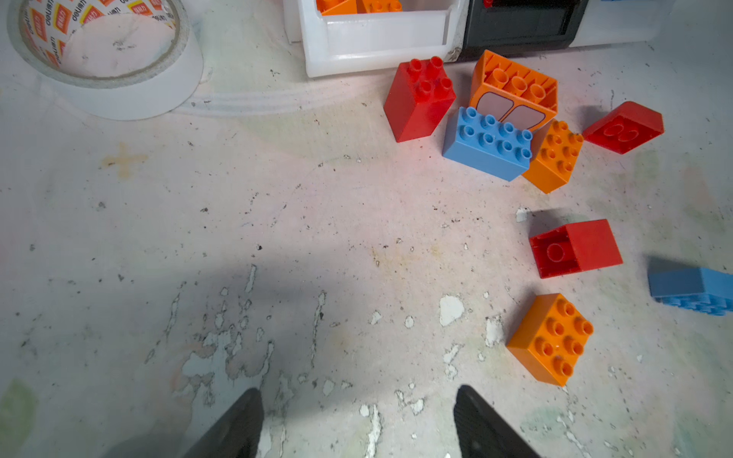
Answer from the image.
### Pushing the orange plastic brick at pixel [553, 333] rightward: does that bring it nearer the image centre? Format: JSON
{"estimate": "no"}

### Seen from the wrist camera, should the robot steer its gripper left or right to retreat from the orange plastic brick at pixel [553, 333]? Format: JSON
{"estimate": "left"}

